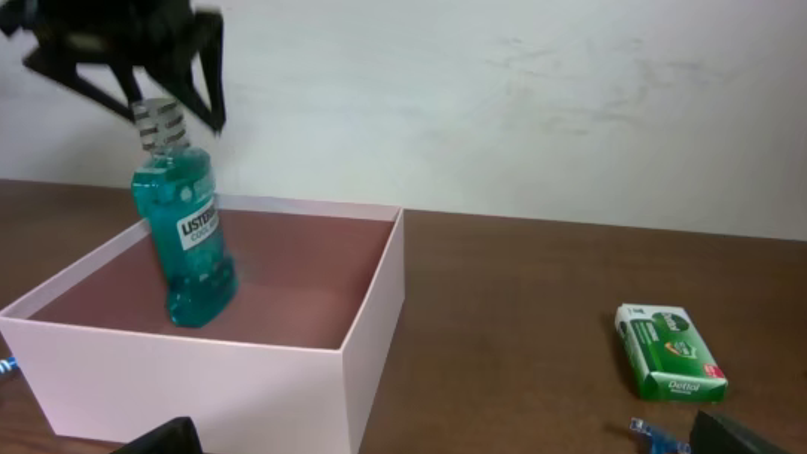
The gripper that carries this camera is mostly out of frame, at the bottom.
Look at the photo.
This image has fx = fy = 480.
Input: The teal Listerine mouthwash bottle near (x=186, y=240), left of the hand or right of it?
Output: left
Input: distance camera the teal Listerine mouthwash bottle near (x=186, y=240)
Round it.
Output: 36cm
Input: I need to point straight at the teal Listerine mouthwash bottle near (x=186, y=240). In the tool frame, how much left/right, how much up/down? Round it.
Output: left 19cm, down 6cm
